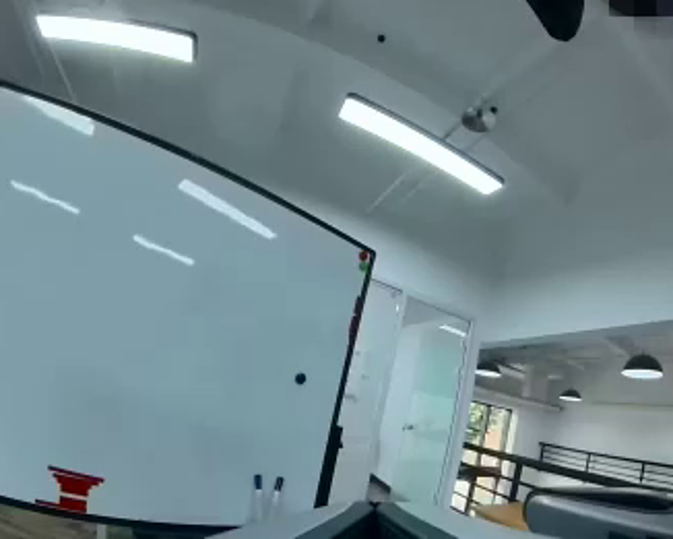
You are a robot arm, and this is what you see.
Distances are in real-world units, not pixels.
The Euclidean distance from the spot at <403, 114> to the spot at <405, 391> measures 2.7m.
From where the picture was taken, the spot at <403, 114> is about 2.5m away.
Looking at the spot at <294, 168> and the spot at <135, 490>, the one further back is the spot at <294, 168>.
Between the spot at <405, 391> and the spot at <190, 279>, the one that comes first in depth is the spot at <190, 279>.
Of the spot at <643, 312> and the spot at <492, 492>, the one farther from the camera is the spot at <492, 492>.
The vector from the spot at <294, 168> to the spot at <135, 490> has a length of 2.9m.
